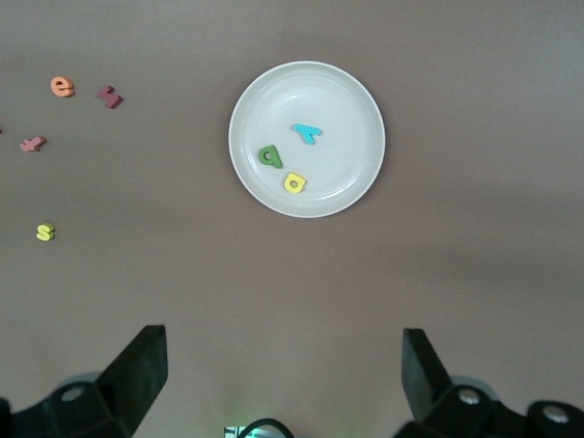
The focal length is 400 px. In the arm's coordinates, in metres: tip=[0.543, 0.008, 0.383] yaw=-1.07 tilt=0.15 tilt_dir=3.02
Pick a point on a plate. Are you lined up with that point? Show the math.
Plate: pixel (302, 98)
Where the gripper would land: (328, 168)
Error right in the image ≈ -0.031 m
Error up in the image ≈ 0.092 m
Image right, in the arm's axes = (cos(yaw), sin(yaw)) = (cos(-1.07), sin(-1.07)) = (0.480, -0.877)
Image up, in the arm's axes = (-sin(yaw), cos(yaw)) = (0.877, 0.480)
Move = error right × image right + error up × image up = -0.031 × (0.480, -0.877) + 0.092 × (0.877, 0.480) = (0.066, 0.071) m
Target = tip + move = (0.543, 0.008) + (0.066, 0.071) = (0.609, 0.079) m
Distance to move = √(0.066² + 0.071²) = 0.097 m
Lined up (within 0.02 m)? 0.097 ≥ 0.02, so no
